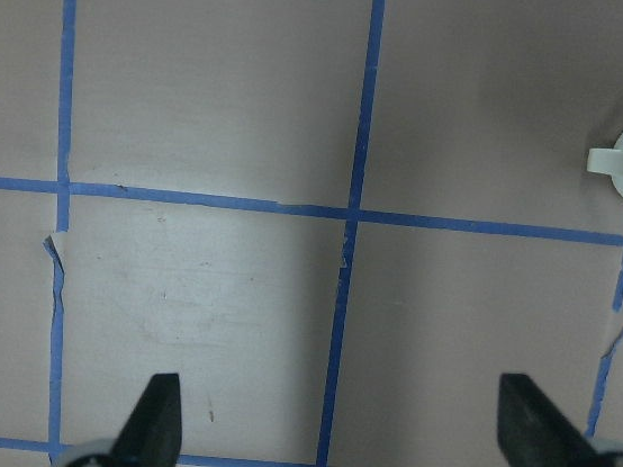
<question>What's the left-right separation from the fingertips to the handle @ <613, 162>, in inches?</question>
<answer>Right 8.5 inches.</answer>
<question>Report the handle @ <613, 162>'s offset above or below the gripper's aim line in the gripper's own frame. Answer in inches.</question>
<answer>Up 2.3 inches.</answer>
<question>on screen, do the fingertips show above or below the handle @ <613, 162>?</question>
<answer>Below.</answer>
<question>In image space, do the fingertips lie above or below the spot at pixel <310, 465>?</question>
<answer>Above.</answer>
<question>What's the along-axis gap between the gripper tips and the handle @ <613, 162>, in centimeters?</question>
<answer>~22.8 centimeters.</answer>
